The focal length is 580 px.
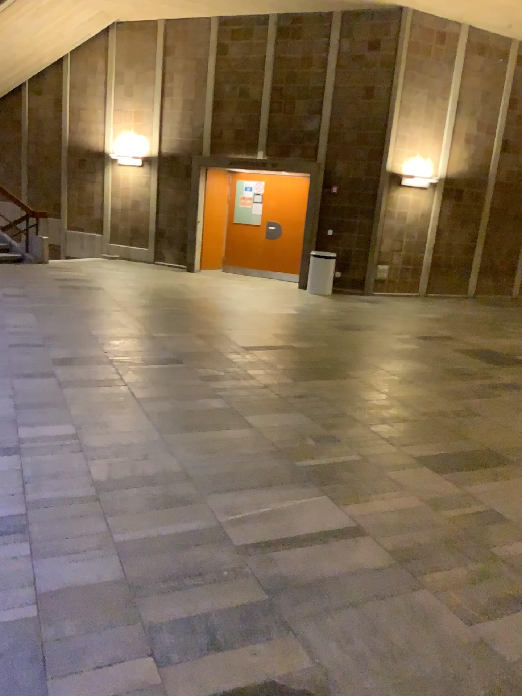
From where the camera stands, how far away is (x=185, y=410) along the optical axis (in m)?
3.82

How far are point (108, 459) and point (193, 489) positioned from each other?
20.6 inches

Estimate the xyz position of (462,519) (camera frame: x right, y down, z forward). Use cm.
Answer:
(95, 84, 270)

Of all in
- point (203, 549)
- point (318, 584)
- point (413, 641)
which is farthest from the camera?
point (203, 549)

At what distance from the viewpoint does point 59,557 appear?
84.3 inches

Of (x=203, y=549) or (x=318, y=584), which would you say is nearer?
(x=318, y=584)

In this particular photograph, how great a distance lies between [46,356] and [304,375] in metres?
2.12

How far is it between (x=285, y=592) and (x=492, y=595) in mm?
792

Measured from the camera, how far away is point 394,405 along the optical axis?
4254 mm

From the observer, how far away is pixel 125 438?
328 cm

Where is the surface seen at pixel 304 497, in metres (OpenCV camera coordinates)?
(0.22, 0.76, 2.78)

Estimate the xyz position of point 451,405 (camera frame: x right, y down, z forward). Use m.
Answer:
(1.45, 0.49, 4.36)

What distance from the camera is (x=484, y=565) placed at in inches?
92.7

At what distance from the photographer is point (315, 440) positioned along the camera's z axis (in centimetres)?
351

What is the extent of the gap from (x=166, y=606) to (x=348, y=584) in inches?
26.7

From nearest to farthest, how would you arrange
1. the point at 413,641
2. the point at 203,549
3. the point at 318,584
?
the point at 413,641
the point at 318,584
the point at 203,549

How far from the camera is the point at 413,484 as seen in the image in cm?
303

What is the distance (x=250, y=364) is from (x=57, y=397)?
5.60 ft

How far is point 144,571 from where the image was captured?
211 centimetres

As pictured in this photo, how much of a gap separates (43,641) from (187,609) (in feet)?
1.49

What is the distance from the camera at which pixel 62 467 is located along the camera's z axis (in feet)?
9.34
